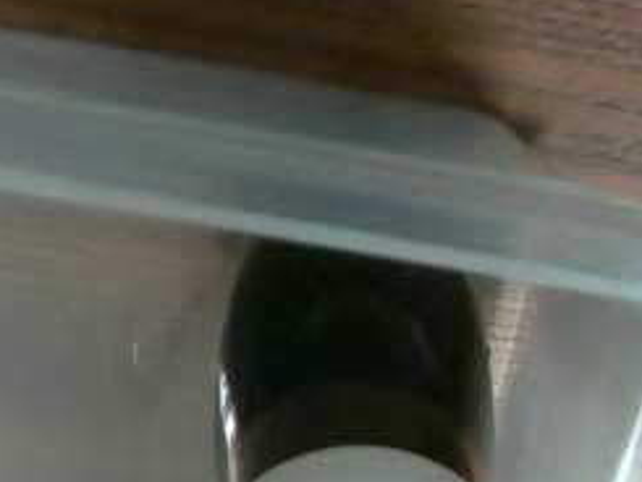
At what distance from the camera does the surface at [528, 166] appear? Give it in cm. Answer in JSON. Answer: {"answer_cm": 16.3}
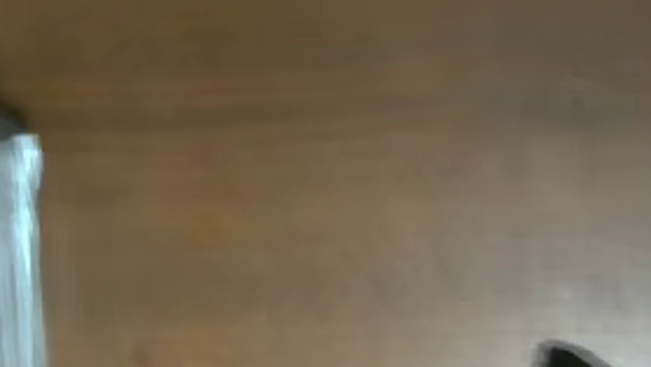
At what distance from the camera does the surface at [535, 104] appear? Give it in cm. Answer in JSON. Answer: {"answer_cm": 27.6}
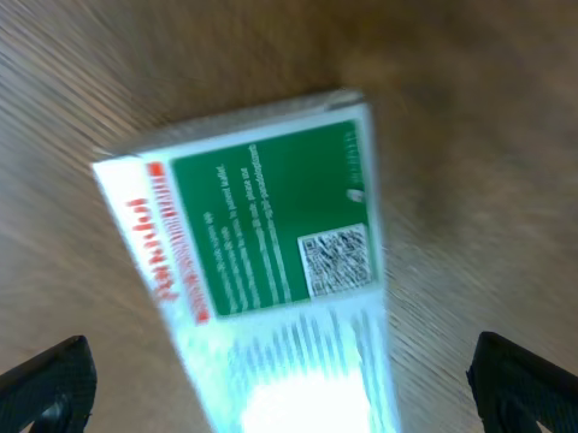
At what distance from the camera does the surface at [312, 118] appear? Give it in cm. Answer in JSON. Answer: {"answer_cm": 6.9}
